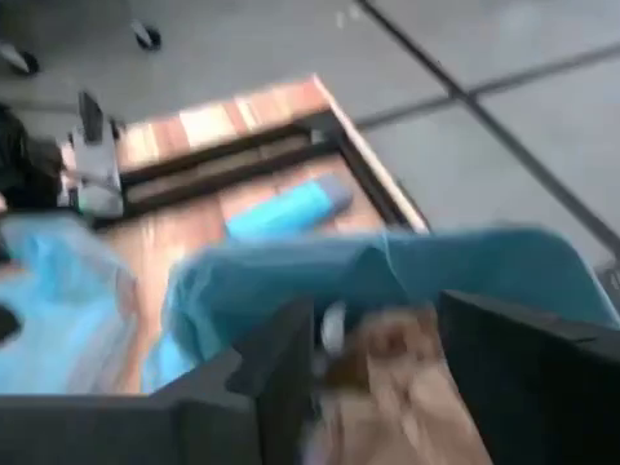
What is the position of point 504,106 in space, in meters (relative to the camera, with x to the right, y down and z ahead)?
(0.881, -0.570, 1.834)

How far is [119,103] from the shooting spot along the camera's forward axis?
2008mm

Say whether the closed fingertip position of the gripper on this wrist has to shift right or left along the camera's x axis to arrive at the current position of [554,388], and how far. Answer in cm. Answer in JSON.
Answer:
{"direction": "right", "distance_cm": 1.8}

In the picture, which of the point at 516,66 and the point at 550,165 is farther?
the point at 516,66

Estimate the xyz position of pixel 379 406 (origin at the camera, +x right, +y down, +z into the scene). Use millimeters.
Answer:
(34, 84, 199)

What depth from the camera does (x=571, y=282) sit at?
7.57 inches

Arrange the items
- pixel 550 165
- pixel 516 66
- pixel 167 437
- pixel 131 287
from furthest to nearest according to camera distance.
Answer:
pixel 516 66, pixel 550 165, pixel 131 287, pixel 167 437

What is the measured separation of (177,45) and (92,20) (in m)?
0.666

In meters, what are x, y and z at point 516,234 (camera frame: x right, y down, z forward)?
(0.100, 0.001, 0.197)

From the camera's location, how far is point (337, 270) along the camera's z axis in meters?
0.206

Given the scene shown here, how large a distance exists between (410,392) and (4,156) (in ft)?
1.366

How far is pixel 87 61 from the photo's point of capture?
225.7cm

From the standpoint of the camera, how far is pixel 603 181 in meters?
1.513

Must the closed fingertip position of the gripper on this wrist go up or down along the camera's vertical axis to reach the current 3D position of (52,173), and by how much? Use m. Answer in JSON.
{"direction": "up", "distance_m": 0.082}

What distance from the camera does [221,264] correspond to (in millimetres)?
195

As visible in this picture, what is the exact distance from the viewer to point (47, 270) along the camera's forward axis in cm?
44.9

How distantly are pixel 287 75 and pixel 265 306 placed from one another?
204.4cm

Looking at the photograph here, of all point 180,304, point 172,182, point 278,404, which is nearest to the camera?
point 278,404

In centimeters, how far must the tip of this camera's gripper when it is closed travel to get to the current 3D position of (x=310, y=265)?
9.6

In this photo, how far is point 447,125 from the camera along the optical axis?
5.830 ft

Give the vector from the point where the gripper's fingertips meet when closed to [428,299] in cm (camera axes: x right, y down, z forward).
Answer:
(4.5, 1.6, 10.8)

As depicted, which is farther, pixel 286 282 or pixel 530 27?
pixel 530 27

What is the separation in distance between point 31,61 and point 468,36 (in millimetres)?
2265

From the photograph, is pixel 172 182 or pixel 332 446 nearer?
pixel 332 446

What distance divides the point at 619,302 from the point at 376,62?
5.962 feet

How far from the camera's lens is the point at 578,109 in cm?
179.1

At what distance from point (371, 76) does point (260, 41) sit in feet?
2.240
